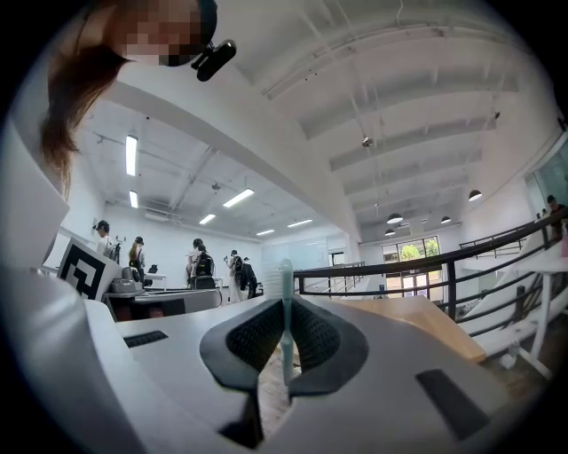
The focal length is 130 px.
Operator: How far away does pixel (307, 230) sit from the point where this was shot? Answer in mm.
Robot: 7206
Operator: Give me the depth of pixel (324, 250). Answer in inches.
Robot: 261.0
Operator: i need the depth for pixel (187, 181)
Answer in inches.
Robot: 141.1
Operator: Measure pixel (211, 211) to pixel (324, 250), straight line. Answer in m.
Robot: 5.969
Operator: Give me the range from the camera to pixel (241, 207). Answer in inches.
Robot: 240.6
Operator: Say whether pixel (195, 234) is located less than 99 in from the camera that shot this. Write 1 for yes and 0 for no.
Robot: 0
